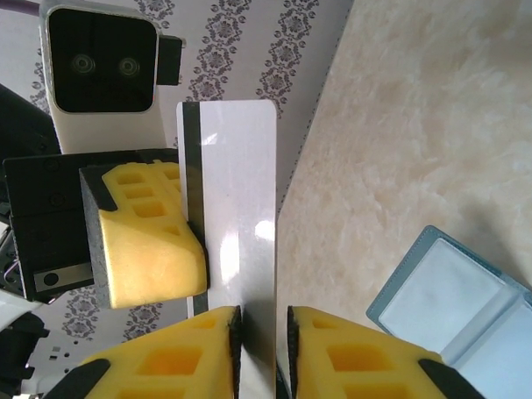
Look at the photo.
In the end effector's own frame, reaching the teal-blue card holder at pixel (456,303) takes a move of 151 mm to the right, 122 mm down and 133 mm forward.
